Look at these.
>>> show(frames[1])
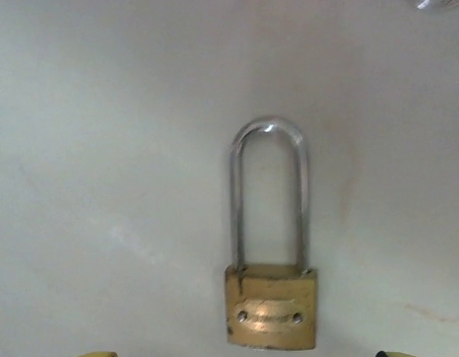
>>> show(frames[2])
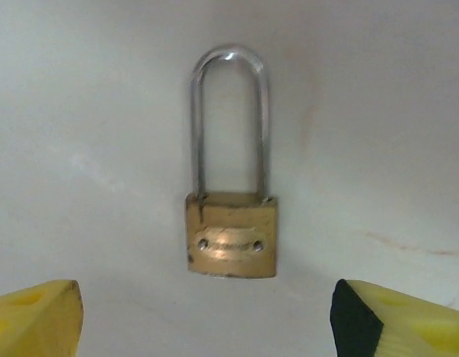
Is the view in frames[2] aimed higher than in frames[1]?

no

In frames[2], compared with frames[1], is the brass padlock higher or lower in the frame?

higher

